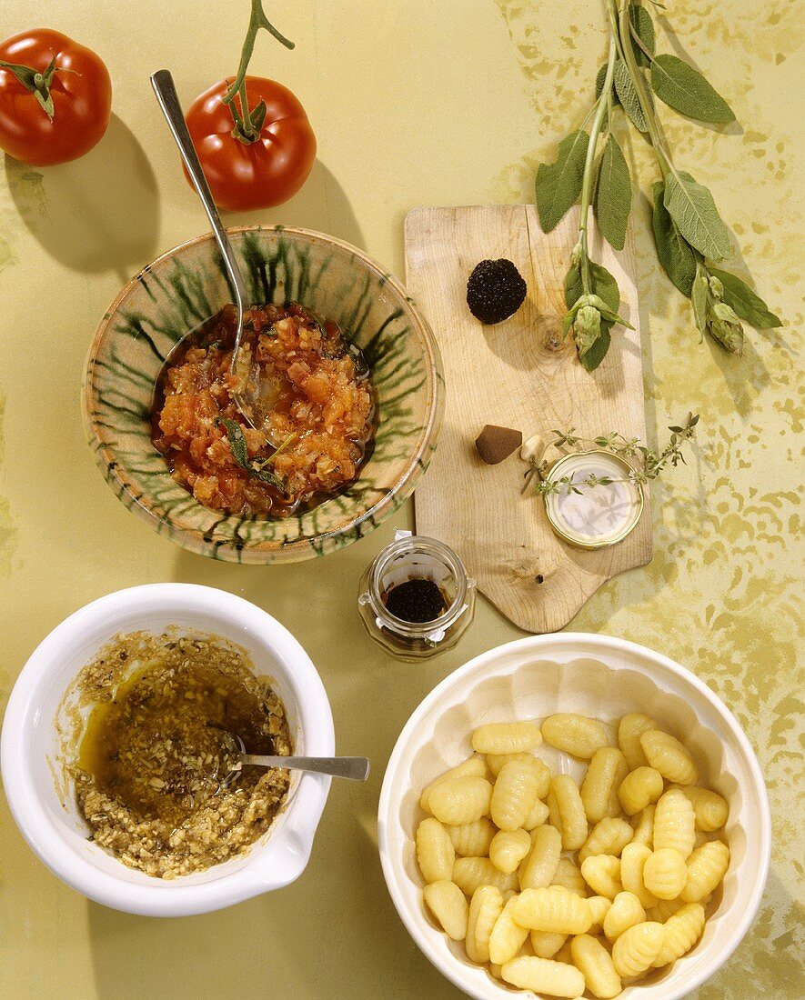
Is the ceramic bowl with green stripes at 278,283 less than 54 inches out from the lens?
yes
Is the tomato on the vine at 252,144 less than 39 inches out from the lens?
yes
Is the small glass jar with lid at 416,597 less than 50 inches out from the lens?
yes
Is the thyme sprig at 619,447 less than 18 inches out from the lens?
no
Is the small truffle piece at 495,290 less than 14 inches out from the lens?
no
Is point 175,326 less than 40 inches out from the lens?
yes
